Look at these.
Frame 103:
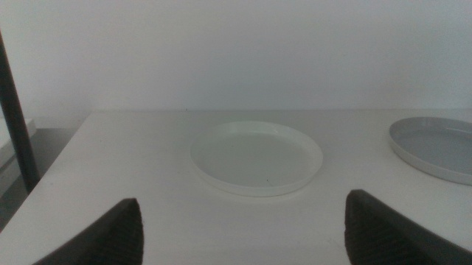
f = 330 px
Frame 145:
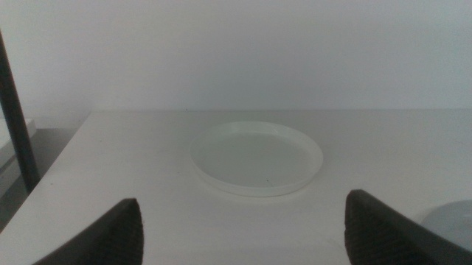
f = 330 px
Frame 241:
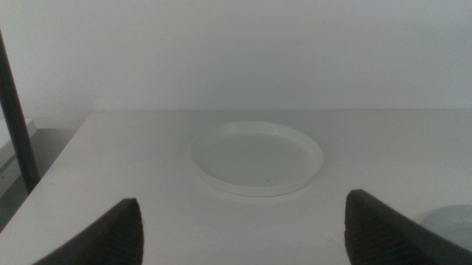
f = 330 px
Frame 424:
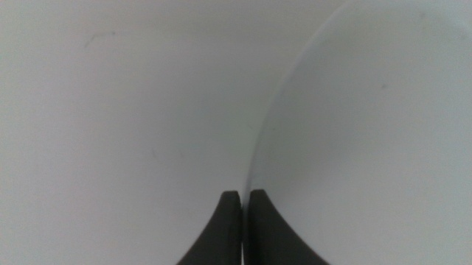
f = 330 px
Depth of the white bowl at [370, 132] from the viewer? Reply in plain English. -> In camera coordinates, the white bowl at [370, 132] has a depth of 6.8 in.
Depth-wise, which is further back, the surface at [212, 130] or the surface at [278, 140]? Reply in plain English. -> For the surface at [212, 130] versus the surface at [278, 140], the deeper object is the surface at [212, 130].
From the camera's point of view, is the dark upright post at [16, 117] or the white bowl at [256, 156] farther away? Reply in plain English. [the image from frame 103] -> In terms of distance to the camera, between the white bowl at [256, 156] and the dark upright post at [16, 117] the larger belongs to the white bowl.
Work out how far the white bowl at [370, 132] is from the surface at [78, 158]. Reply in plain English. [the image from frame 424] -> In the real scene, the white bowl at [370, 132] and the surface at [78, 158] are separated by 6.1 in, point to point.
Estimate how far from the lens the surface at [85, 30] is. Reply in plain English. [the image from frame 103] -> Looking through the camera, the surface at [85, 30] is about 22.9 in away.
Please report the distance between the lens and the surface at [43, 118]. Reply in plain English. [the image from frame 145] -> The range from the camera to the surface at [43, 118] is 25.9 in.
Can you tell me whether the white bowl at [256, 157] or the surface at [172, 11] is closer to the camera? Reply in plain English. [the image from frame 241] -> Checking the white bowl at [256, 157] against the surface at [172, 11], the one with less depth is the white bowl at [256, 157].
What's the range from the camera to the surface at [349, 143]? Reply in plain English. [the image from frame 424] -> Measured from the camera, the surface at [349, 143] is 6.7 in away.
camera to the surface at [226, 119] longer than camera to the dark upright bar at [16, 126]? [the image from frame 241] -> Yes.
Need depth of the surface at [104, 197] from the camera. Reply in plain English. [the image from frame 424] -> From the lens, the surface at [104, 197] is about 7.1 in away.
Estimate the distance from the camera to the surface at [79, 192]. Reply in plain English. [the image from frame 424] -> In camera coordinates, the surface at [79, 192] has a depth of 7.1 in.
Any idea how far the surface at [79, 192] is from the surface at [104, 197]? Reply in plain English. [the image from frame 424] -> From the surface at [79, 192] to the surface at [104, 197] it is 0.5 in.
